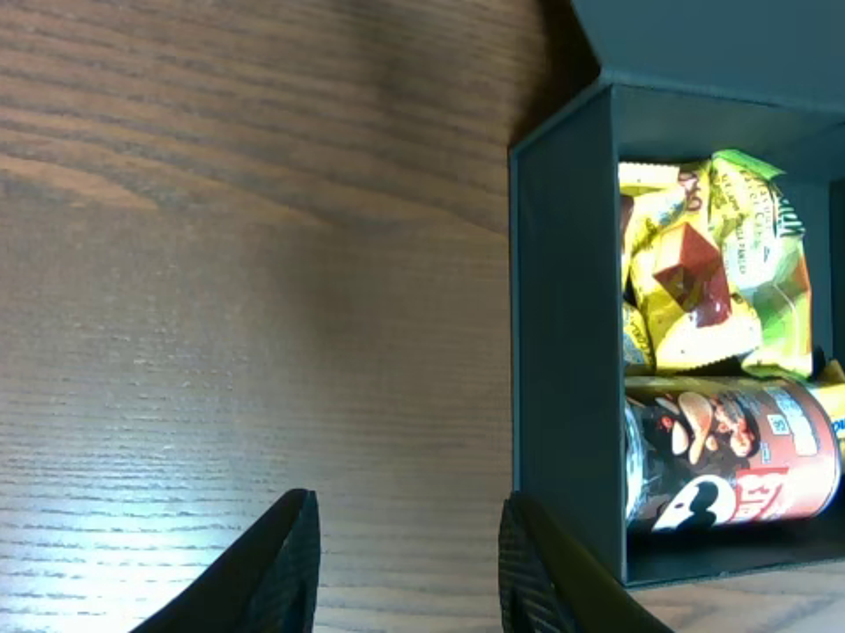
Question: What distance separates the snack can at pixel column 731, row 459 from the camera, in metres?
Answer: Approximately 0.218 metres

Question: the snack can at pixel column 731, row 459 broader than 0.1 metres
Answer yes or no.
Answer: No

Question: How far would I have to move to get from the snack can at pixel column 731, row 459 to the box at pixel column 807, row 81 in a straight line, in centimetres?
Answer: Approximately 15.8 centimetres

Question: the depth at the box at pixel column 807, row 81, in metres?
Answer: Approximately 0.234 metres

